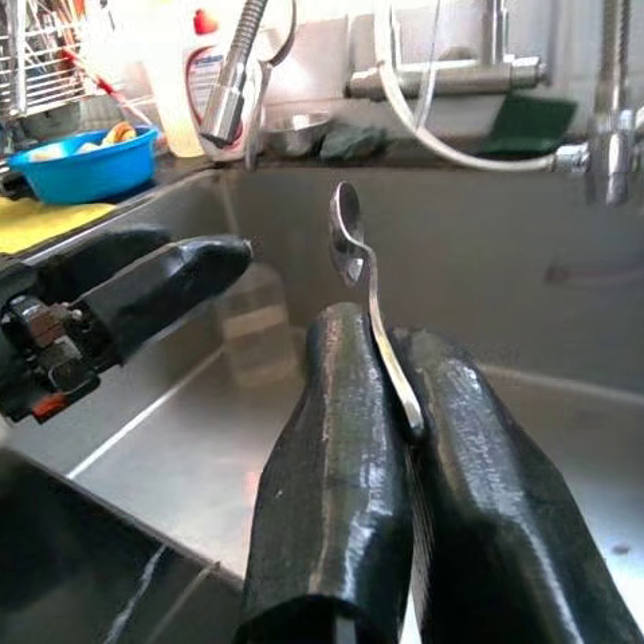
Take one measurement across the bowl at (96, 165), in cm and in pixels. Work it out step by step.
Real size ~ 12.9 cm
Opposite edges: (29, 182), (153, 151)
Size in pixels = sqrt((153 - 29)**2 + (182 - 151)**2) = 128 px
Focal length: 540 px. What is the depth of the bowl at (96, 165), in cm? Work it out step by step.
Depth = focal length * real size / size in pixels = 540 * 12.9 / 128 = 54.4 cm
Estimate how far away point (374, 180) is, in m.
0.521
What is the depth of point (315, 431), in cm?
6.4
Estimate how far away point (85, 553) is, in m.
0.169
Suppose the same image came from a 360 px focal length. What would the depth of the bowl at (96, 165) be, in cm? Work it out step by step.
Depth = focal length * real size / size in pixels = 360 * 12.9 / 128 = 36.3 cm
